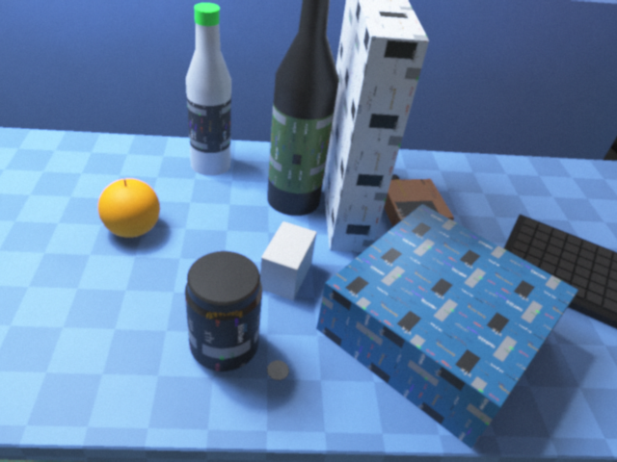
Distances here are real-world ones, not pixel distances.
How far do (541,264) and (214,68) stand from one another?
48.3cm

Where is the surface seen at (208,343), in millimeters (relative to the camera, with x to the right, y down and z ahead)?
(-94, 105, 470)

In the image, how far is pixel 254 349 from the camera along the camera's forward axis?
51.2 cm

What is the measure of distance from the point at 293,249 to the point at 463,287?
0.183 metres

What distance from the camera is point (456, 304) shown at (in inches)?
19.89

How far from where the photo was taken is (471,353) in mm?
464

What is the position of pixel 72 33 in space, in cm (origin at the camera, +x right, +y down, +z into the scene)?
(-44.8, -37.6, 94.0)

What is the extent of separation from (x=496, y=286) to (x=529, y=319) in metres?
0.045

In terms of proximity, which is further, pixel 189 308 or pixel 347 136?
pixel 347 136

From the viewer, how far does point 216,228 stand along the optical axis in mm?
661

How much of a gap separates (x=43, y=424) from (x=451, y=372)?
0.366 m

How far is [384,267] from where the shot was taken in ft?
1.747

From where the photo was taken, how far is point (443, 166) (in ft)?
2.707

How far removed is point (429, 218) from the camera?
601 mm

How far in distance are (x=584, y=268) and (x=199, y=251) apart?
1.589 feet

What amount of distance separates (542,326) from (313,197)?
31.8cm

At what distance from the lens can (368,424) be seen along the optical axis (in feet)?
1.588

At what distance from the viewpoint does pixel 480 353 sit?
1.525ft

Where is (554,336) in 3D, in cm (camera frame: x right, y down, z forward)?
(27.8, 11.9, 59.1)
